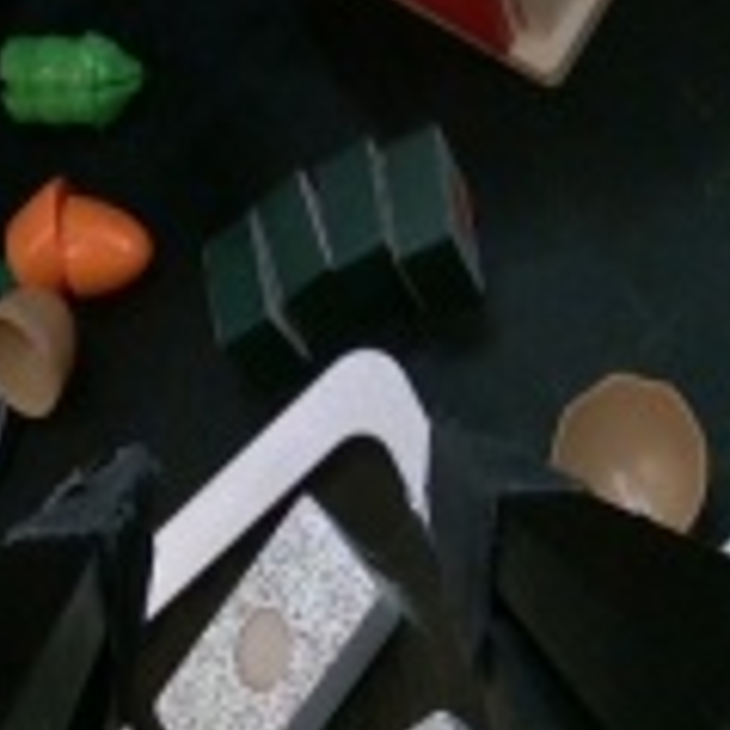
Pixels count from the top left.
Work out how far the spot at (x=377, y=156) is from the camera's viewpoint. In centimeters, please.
34.8 cm.

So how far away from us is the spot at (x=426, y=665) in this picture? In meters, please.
0.293 m.

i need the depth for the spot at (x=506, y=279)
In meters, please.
0.357 m.

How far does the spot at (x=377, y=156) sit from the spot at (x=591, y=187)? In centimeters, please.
7.6 cm.

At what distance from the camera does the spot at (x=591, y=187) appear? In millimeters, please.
354 mm.

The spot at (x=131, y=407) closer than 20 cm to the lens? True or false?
False.

